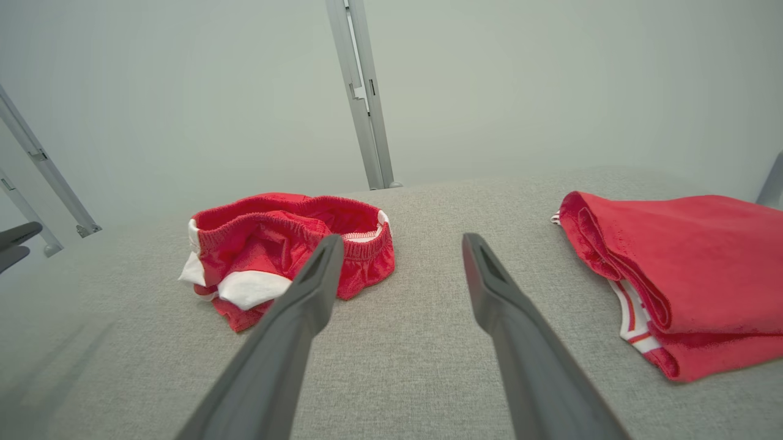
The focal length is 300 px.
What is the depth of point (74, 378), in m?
0.254
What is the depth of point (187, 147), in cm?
82.5
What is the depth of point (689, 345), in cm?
18.1
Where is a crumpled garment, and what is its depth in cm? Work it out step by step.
Position in the image: (287, 244)
Edge pixels: (186, 282), (388, 221)
Span in the image = sqrt((388 - 186)^2 + (282 - 221)^2) = 211 px
True span: about 19.4 cm
Distance = focal length * true span / span in the image = 300 * 19.4 / 211 = 27.6 cm
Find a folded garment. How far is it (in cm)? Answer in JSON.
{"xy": [684, 263], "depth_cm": 21.4}
